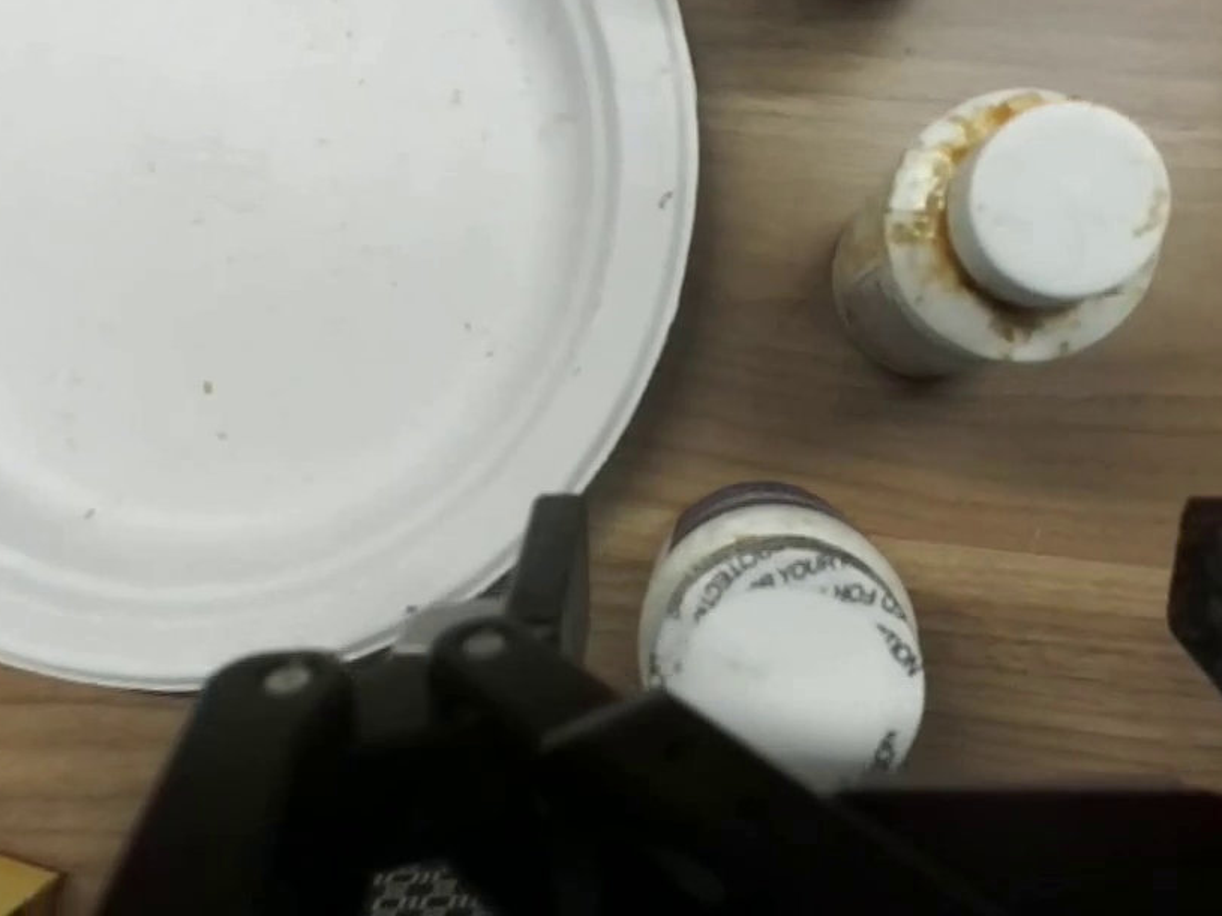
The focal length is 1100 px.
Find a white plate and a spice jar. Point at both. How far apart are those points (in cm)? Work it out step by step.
White plate: pixel (203, 111), depth ≈ 24.2 cm
Spice jar: pixel (996, 258), depth ≈ 14.4 cm
Gap in the image plane ≈ 15.3 cm
Depth gap = 24.2 - 14.4 = 9.8 cm
Total distance = sqrt(gap in the image plane^2 + depth gap^2) = sqrt(15.3^2 + 9.8^2) = 18.2 cm
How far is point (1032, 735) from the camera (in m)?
0.24
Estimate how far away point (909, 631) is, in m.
0.15
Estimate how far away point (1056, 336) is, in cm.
16.4
